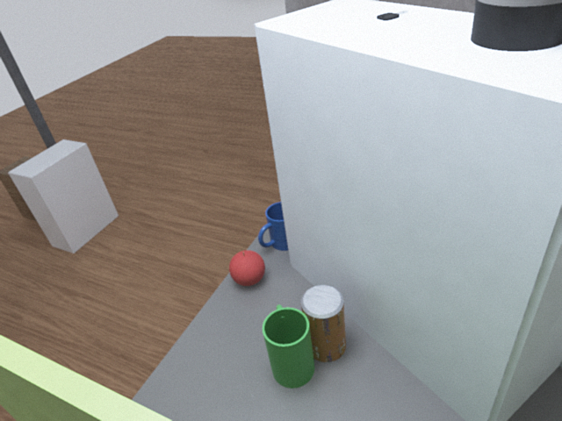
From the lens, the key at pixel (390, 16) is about 21.5 in away.
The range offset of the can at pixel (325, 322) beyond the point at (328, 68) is 4.8 in.
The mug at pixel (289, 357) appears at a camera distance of 24.5 in.
